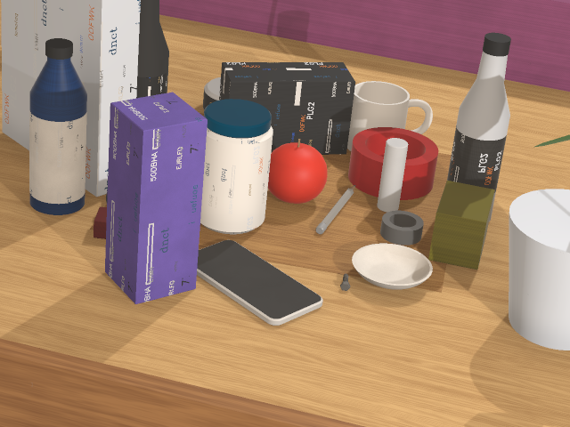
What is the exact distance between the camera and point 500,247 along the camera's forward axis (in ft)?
5.218

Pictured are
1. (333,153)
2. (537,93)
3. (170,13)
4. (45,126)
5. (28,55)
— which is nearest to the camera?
(45,126)

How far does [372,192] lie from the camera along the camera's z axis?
1.672 meters

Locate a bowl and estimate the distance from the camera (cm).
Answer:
(392, 266), 152.1 cm

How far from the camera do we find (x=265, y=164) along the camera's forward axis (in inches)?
60.32

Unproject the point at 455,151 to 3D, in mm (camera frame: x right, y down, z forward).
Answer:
(201, -73, 1601)

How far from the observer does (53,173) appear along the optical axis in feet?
5.035

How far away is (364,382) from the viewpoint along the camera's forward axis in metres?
1.329

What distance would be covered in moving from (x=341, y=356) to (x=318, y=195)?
1.118 ft

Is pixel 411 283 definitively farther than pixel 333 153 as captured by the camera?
No

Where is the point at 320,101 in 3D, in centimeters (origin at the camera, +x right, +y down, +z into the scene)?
(4.5, -14.2, 172.2)

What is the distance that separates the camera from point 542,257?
1.353 metres

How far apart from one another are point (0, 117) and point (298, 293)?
54.7cm

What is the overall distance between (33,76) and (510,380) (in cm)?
68.6

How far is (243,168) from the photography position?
1.513 m

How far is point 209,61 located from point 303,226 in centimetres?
49.2

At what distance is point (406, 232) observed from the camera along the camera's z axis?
156.5 centimetres

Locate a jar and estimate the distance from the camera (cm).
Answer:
[236, 165], 151.0 cm

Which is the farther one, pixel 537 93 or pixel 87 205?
pixel 537 93
